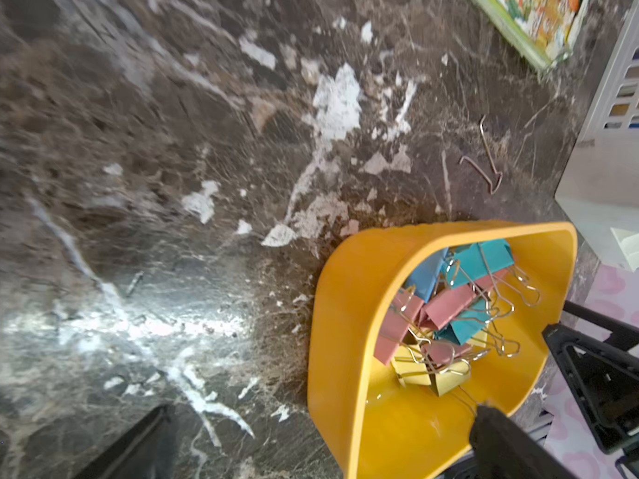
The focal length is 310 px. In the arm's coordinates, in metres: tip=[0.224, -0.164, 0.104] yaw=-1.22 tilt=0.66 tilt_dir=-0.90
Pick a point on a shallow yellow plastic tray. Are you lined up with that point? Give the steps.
Shallow yellow plastic tray: at (395, 431)
Spot straight below the gripper: (222, 309)
Gap right in the image ~ 0.114 m
Gap up in the image ~ -0.122 m
Image right, in the arm's axes = (cos(yaw), sin(yaw)) = (cos(-1.22), sin(-1.22)) = (0.344, -0.939)
Image up, in the arm's axes = (-sin(yaw), cos(yaw)) = (0.939, 0.344)
Move = gap right * image right + gap up * image up = 0.114 * (0.344, -0.939) + (-0.122) * (0.939, 0.344) = (-0.075, -0.149) m
Target = tip + move = (0.224, -0.164) + (-0.075, -0.149) = (0.149, -0.313) m
Distance to move = sqrt((-0.075)**2 + (-0.149)**2) = 0.167 m
Lined up (within 0.02 m)? 0.167 >= 0.02, so no
